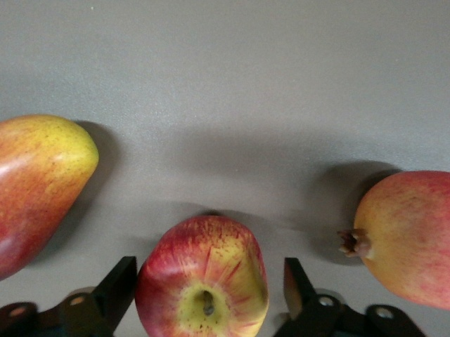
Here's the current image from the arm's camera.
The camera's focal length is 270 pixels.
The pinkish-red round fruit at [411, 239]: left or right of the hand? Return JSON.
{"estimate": "right"}
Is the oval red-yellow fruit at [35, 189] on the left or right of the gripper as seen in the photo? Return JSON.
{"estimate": "left"}
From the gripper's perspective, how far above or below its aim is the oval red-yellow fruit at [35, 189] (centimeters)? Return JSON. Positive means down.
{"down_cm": -5.5}
